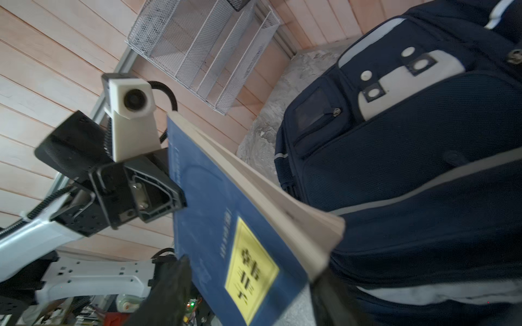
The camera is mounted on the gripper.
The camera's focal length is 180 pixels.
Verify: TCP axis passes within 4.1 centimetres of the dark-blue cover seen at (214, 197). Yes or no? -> Yes
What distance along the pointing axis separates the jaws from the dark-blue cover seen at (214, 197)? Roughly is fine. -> ~3 centimetres
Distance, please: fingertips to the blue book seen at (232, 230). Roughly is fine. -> ~2 centimetres
